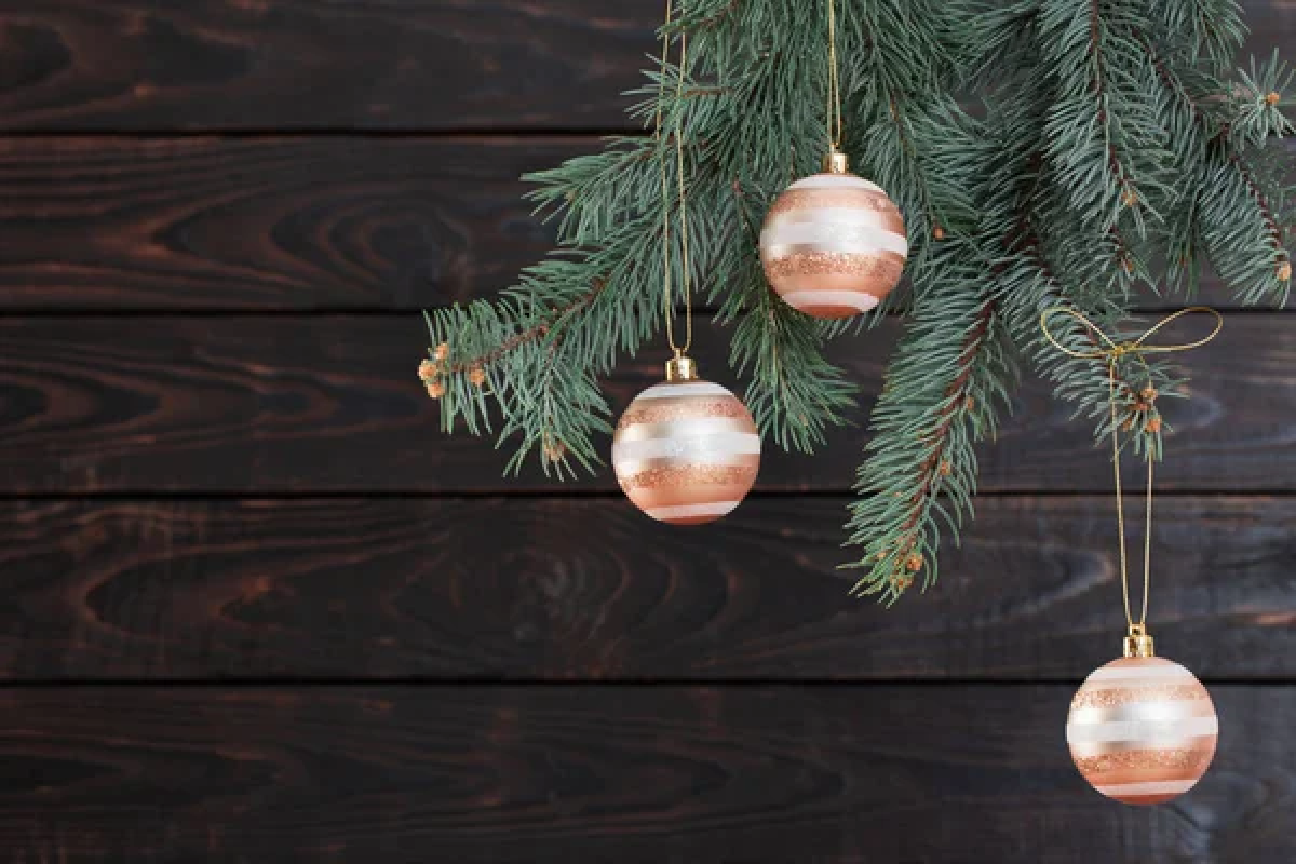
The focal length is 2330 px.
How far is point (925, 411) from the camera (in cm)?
95.8
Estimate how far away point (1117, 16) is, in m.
0.96
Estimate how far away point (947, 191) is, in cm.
98.6
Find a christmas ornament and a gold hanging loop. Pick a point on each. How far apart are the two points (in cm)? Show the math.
Christmas ornament: at (1137, 690), depth ≈ 92.7 cm
Gold hanging loop: at (1113, 359), depth ≈ 92.7 cm
Offset in the image plane ≈ 13.2 cm
Depth offset = 92.7 − 92.7 = 0.0 cm
Total distance = √(offset in the image plane² + depth offset²) = √(13.2² + 0.0²) = 13.2 cm
